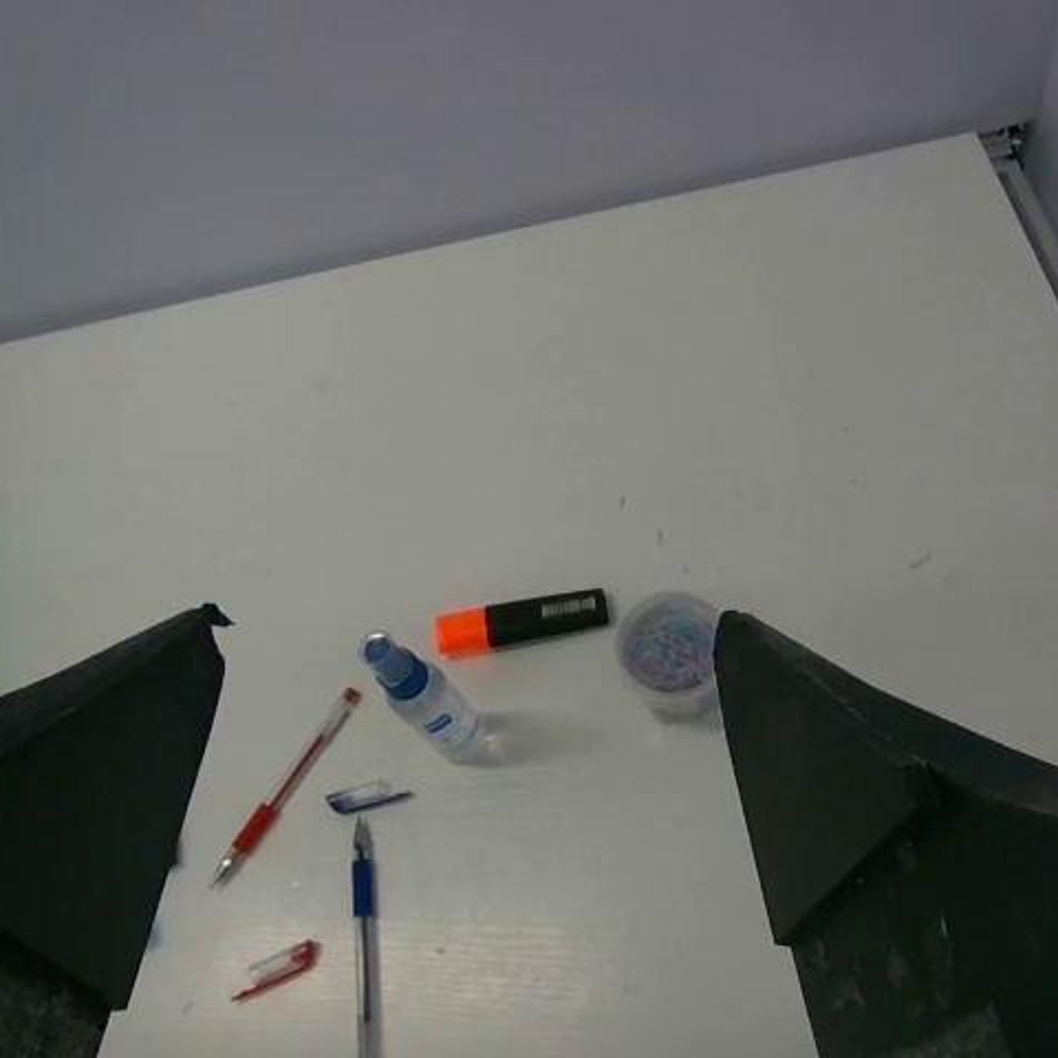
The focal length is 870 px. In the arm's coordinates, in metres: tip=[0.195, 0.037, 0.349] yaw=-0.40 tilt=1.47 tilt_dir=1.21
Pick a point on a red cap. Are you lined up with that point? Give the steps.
Red cap: at (461, 633)
Where the gripper would land if lowered straight down: (692, 934)
Gap right in the image: about -0.117 m
Gap up in the image: about 0.170 m
Image right, in the arm's axes = (cos(yaw), sin(yaw)) = (cos(-0.40), sin(-0.40)) = (0.921, -0.389)
Image up, in the arm's axes = (-sin(yaw), cos(yaw)) = (0.389, 0.921)
Move = gap right * image right + gap up * image up = -0.117 * (0.921, -0.389) + 0.170 * (0.389, 0.921) = (-0.042, 0.202) m
New position = tip + move = (0.195, 0.037) + (-0.042, 0.202) = (0.153, 0.239) m
Length of the move = sqrt((-0.042)^2 + 0.202^2) = 0.206 m
Lined up (within 0.02 m)? 0.206 >= 0.02, so no
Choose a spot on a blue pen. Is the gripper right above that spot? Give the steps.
Blue pen: at (362, 871)
Where the gripper would land if lowered straight down: (692, 934)
Gap right in the image: about -0.174 m
Gap up in the image: about 0.036 m
Image right, in the arm's axes = (cos(yaw), sin(yaw)) = (cos(-0.40), sin(-0.40)) = (0.921, -0.389)
Image up, in the arm's axes = (-sin(yaw), cos(yaw)) = (0.389, 0.921)
Move = gap right * image right + gap up * image up = -0.174 * (0.921, -0.389) + 0.036 * (0.389, 0.921) = (-0.146, 0.101) m
New position = tip + move = (0.195, 0.037) + (-0.146, 0.101) = (0.049, 0.138) m
Length of the move = sqrt((-0.146)^2 + 0.101^2) = 0.178 m
Lined up (within 0.02 m)? 0.178 >= 0.02, so no
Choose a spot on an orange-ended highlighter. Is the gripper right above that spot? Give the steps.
Orange-ended highlighter: at (519, 622)
Where the gripper would land if lowered straight down: (692, 934)
Gap right in the image: about -0.082 m
Gap up in the image: about 0.173 m
Image right, in the arm's axes = (cos(yaw), sin(yaw)) = (cos(-0.40), sin(-0.40)) = (0.921, -0.389)
Image up, in the arm's axes = (-sin(yaw), cos(yaw)) = (0.389, 0.921)
Move = gap right * image right + gap up * image up = -0.082 * (0.921, -0.389) + 0.173 * (0.389, 0.921) = (-0.008, 0.191) m
New position = tip + move = (0.195, 0.037) + (-0.008, 0.191) = (0.187, 0.228) m
Length of the move = sqrt((-0.008)^2 + 0.191^2) = 0.191 m
Lined up (within 0.02 m)? 0.191 >= 0.02, so no
